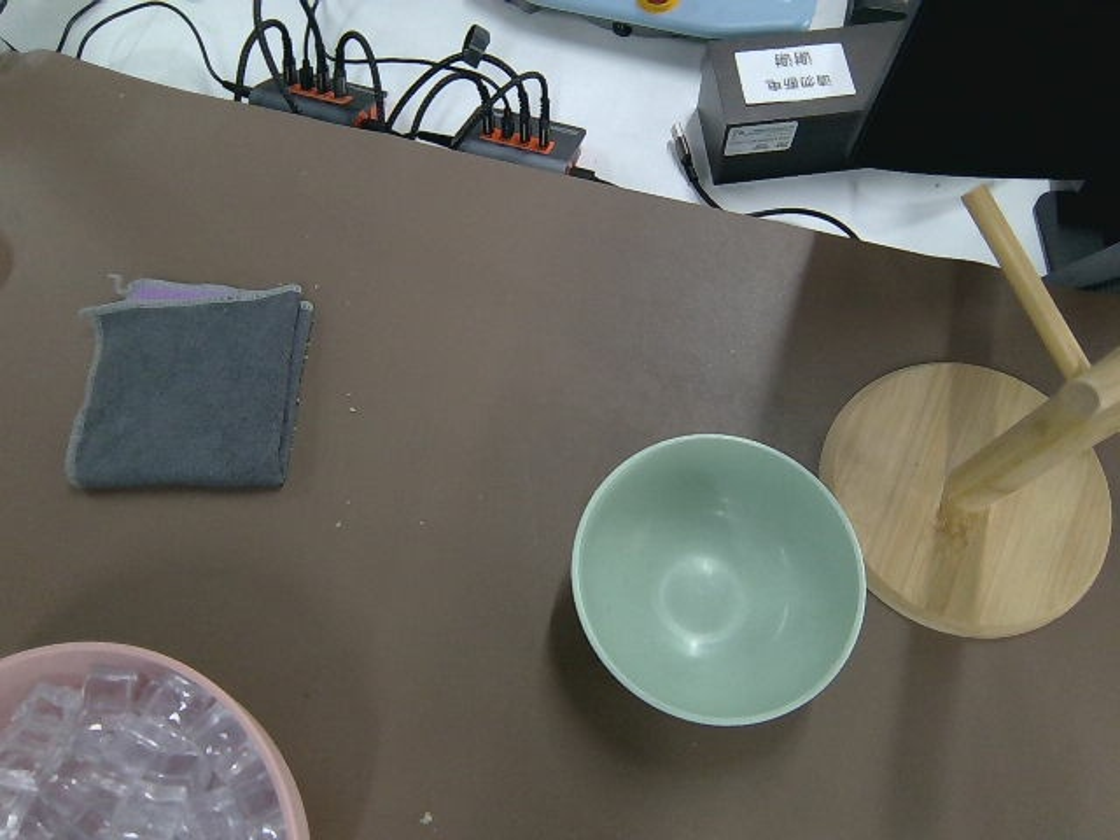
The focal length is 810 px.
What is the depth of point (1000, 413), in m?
0.444
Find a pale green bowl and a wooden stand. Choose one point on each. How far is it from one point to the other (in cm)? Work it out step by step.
Pale green bowl: pixel (718, 560), depth ≈ 41.8 cm
Wooden stand: pixel (966, 476), depth ≈ 40.3 cm
Difference across the image ≈ 12.9 cm
Depth difference = 41.8 − 40.3 = 1.5 cm
Total distance = √(difference across the image² + depth difference²) = √(12.9² + 1.5²) = 13.0 cm
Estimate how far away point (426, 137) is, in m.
0.636
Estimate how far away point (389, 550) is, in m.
0.439
